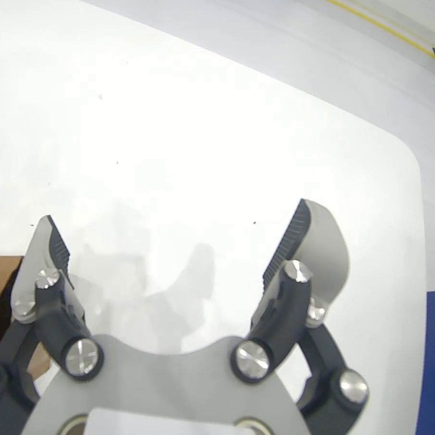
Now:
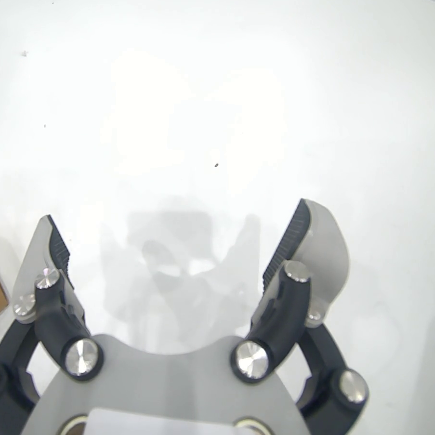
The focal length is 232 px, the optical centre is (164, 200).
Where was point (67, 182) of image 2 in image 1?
[136, 215]
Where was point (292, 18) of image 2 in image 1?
[302, 131]
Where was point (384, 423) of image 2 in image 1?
[365, 426]
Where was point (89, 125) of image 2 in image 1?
[157, 172]
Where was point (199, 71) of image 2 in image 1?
[242, 152]
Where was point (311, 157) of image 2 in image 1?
hidden
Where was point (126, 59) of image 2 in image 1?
[188, 128]
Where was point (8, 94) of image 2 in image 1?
[83, 128]
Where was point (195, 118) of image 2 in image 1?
[239, 186]
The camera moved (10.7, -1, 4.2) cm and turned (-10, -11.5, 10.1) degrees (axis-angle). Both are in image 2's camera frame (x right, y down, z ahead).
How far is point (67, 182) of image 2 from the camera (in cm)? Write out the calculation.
Same point in image 1: (136, 215)
Lens distortion: small
Corrected for the turn = (136, 215) rotated by (10, 11.5, -10.1) degrees = (182, 175)
Parallax in x = 182 - 67 = 115 px
Pixels from centre = 182 - 164 = 18 px
Depth = (focal length * move right - pixels from centre * move ahead) / parallax = (232 * 10.7 - 18 * 4.2) / 115 = (2482.4 - 75.6) / 115 = 2406.8 / 115 = 20.9 cm
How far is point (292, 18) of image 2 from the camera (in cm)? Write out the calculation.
Same point in image 1: (302, 131)
Lens distortion: too large to triangulate
Depth: about 22.0 cm
